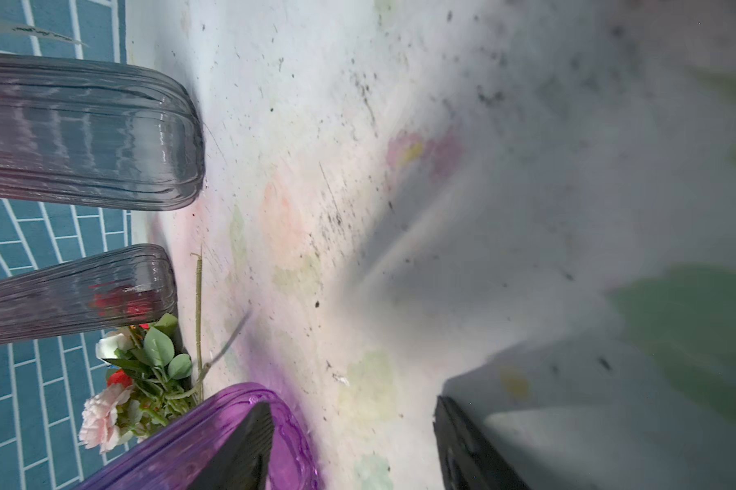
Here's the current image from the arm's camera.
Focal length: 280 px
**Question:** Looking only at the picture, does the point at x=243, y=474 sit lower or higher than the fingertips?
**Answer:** Lower.

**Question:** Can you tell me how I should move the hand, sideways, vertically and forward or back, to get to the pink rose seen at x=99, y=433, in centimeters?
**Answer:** 31.7 cm left / 25.8 cm down / 16.0 cm forward.

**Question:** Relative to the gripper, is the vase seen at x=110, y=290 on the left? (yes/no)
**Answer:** Yes.

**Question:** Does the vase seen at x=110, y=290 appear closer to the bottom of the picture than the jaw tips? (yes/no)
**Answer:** No.

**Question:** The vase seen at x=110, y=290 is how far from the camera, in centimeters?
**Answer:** 33.7 cm.

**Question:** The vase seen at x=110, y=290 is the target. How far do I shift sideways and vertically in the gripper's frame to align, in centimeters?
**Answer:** 29.0 cm left / 9.9 cm down.

